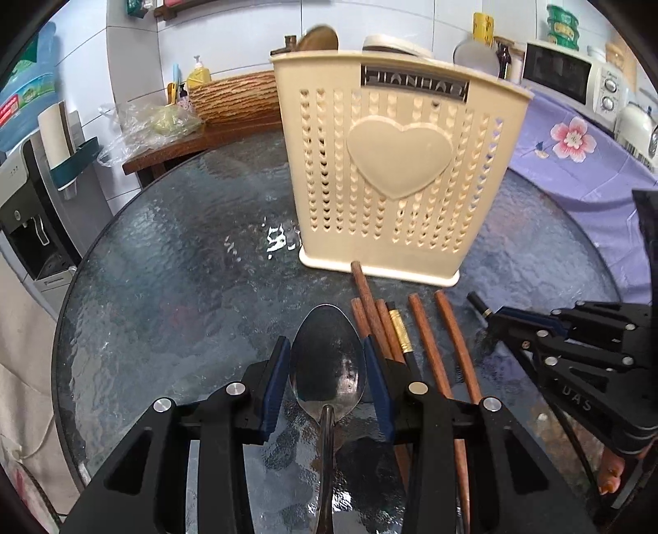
Which sits closer to the camera, the point at 232,324 or the point at 303,470, in this frame?
A. the point at 232,324 B. the point at 303,470
Answer:
B
Depth to the point at 283,86, please.
A. 15.3 in B. 4.0 in C. 29.8 in D. 7.9 in
Answer:
B
Along the viewing direction, how far away is the point at 514,120?
A. 1.1 in B. 1.9 in C. 5.7 in D. 3.3 in
Answer:
D
Which one is closer up, the point at 362,109 or the point at 323,204?
A. the point at 323,204 B. the point at 362,109
Answer:
B
Measure the point at 232,324 to the point at 514,120, straight line.
A. 8.6 in B. 1.8 in C. 3.9 in D. 0.8 in
Answer:
A
Find the distance between the point at 221,224 and the camera.
A. 10.0 in B. 2.4 in C. 1.1 in D. 4.8 in
Answer:
A
Give me the direct distance from the point at 303,470 to the point at 283,86.
A. 8.0 in B. 5.0 in
Answer:
A
